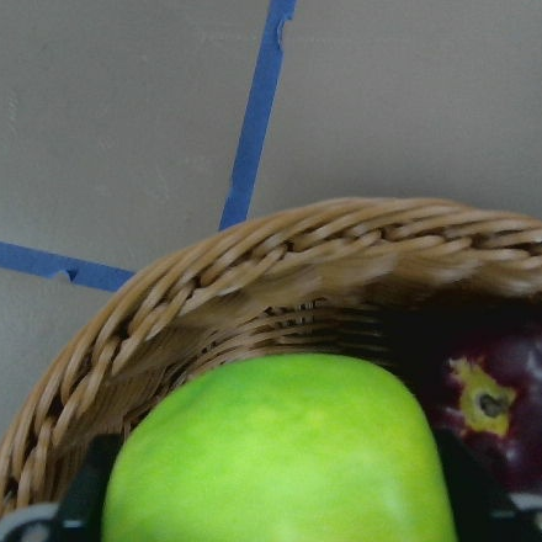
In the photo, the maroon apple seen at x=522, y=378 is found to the right of the gripper.
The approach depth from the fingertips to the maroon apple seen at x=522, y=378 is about 5 millimeters.
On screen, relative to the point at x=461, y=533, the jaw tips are higher.
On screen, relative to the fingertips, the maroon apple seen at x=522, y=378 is higher.
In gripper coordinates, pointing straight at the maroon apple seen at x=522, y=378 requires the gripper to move up.
